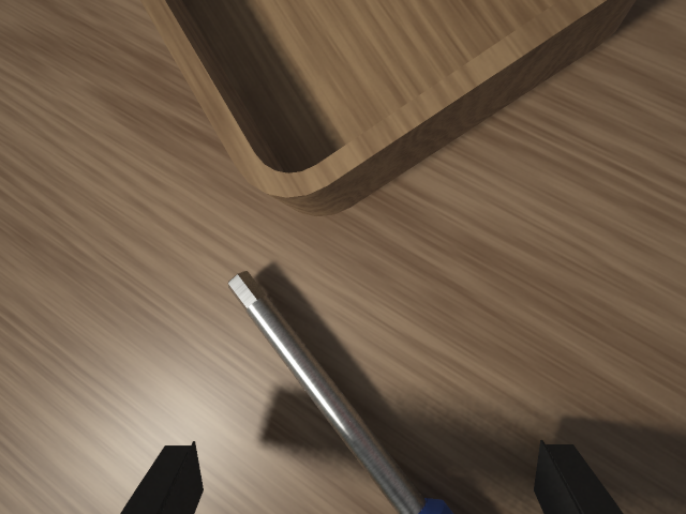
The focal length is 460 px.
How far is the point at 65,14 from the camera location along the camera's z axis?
167 millimetres

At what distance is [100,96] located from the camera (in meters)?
0.161

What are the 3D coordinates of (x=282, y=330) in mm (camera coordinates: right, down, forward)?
(-17, 21, 128)

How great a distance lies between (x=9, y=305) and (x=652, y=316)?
0.203 metres

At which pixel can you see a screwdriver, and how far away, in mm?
[332,402], 123 mm

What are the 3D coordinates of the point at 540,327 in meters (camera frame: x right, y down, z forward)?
(0.054, 0.019, 0.124)

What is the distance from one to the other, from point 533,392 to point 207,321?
0.098m

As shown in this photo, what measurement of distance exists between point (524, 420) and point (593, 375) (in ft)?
0.070

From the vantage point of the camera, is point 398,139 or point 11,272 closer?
point 398,139

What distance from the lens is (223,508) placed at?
13.9 cm

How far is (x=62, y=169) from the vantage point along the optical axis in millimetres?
162

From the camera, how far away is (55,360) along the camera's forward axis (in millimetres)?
156

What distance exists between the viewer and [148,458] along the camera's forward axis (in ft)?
0.479

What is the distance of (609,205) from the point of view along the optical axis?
0.123 m

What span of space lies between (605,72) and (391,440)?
11.8 centimetres

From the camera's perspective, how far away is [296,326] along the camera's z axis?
13.9 cm

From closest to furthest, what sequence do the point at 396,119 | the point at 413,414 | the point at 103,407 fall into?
the point at 396,119
the point at 413,414
the point at 103,407

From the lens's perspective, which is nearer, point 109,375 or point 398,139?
point 398,139
